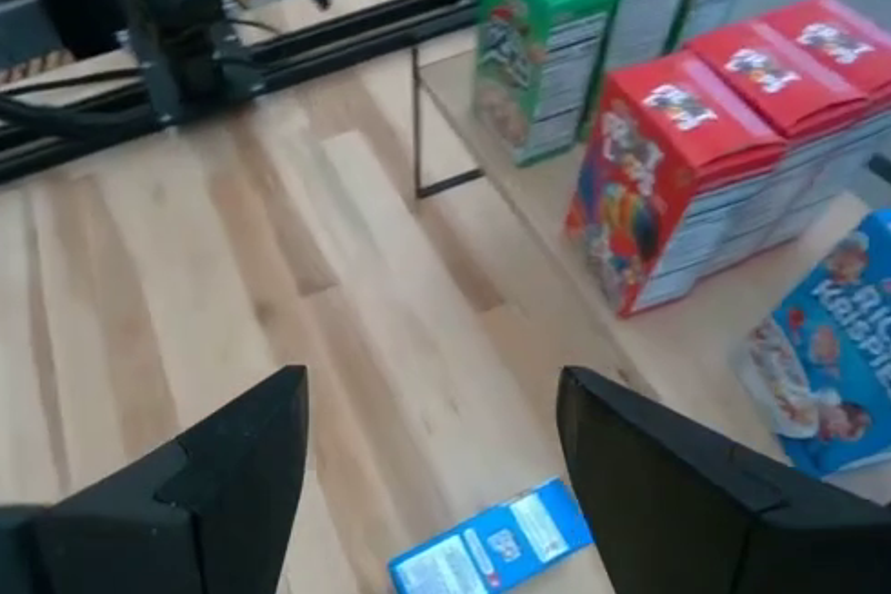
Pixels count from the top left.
Tool tip moves 0.6 m along its heading. Still short of the green box at [720, 0] afterwards? Format: JSON
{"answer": false}
Along the approach vector, what's the offset from the TCP to the blue cereal box at [844, 360] in m? Format: JSON
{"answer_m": 0.122}
Tell me the up/down offset of the green box at [720, 0] relative to the end effector's line of sight in the wrist image. Answer in m. Format: JSON Count down as positive.
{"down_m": -0.099}
Sideways adjustment for the blue cereal box at [844, 360] in m? Format: JSON Use signs: + is right.
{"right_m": 0.184}
